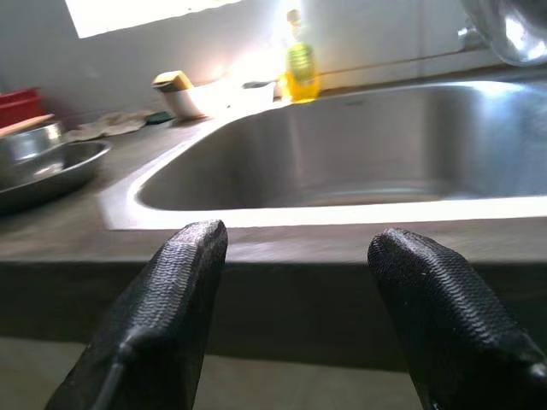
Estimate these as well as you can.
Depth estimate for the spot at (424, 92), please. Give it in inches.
21.7 in
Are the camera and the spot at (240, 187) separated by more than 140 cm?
no
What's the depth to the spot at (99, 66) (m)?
0.780 m
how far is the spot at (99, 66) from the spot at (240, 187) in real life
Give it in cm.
49.1 cm
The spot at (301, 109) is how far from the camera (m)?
0.610 m
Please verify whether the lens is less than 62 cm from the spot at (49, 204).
yes
